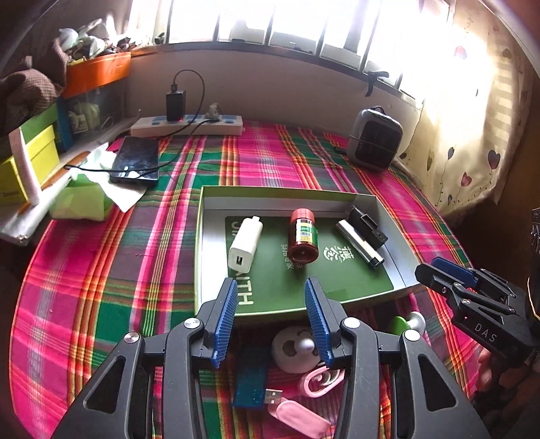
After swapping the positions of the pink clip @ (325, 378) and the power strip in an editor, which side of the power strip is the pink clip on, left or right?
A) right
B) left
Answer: B)
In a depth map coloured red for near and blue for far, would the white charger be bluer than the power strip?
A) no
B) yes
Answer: A)
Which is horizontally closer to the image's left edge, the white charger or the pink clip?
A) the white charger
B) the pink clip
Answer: A)
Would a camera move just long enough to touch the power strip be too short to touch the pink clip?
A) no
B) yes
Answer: A)
